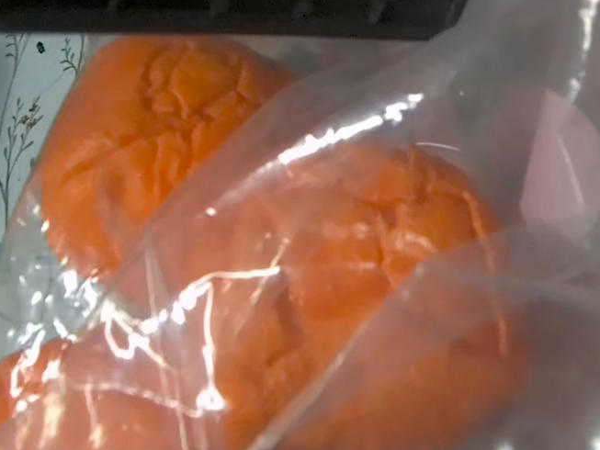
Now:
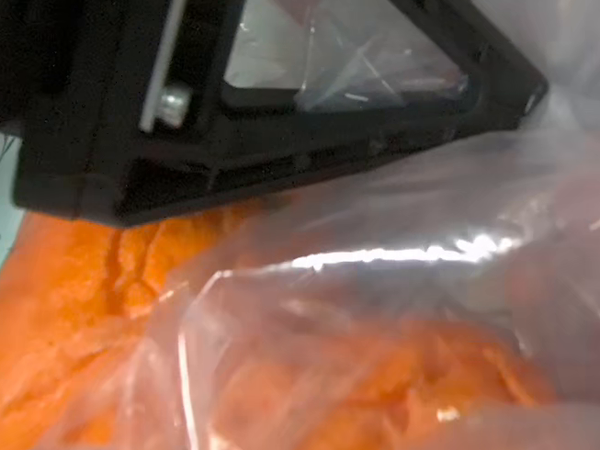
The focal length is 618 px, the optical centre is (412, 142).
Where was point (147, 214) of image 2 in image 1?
moved
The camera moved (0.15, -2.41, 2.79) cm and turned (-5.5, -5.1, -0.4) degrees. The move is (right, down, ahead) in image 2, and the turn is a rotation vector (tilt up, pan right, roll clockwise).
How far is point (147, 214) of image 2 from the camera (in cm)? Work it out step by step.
In image 1: it moved, so can't triangulate
Estimated depth: about 9.5 cm
